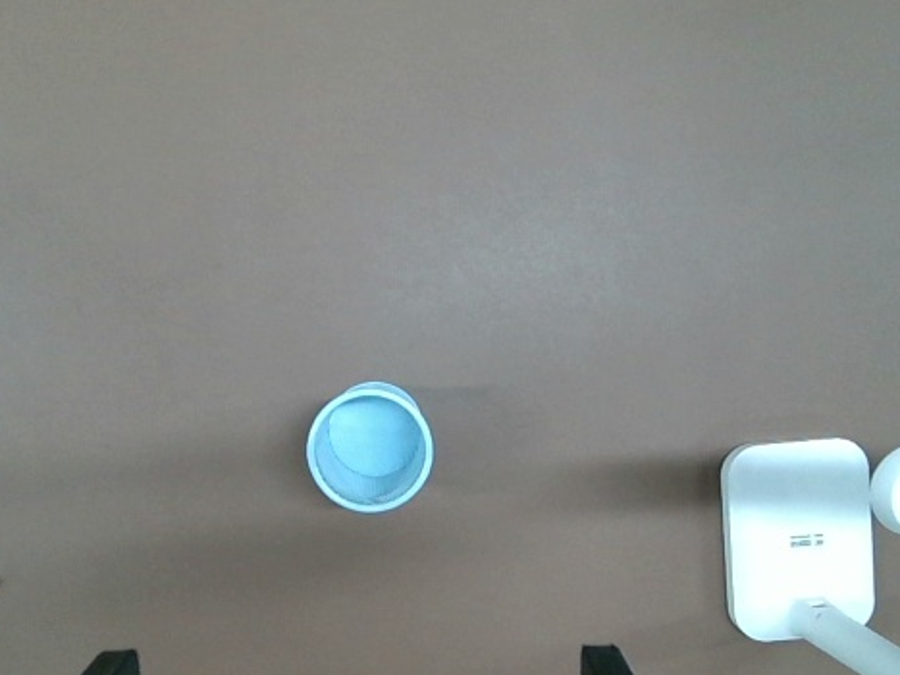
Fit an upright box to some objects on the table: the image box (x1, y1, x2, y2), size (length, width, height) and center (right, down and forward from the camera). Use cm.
light blue cup: [306, 382, 434, 513], [9.2, 9.1, 7.9], [-6.3, 8.5, 58.5] cm

